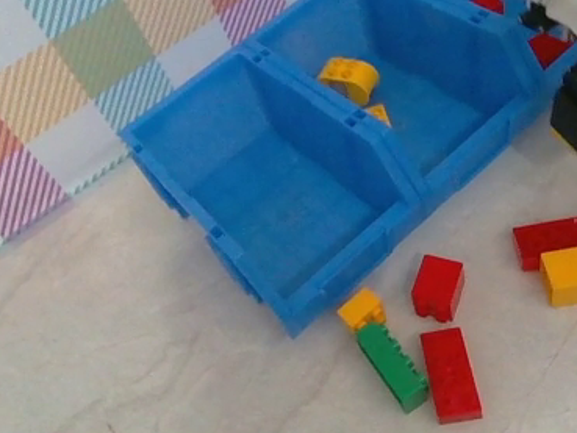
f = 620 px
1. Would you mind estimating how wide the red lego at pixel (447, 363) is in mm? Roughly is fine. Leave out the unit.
32
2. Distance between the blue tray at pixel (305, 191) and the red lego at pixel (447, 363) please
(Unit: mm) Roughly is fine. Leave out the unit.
223
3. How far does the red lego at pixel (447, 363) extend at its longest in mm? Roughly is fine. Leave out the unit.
65
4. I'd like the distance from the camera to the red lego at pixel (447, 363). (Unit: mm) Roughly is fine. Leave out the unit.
453
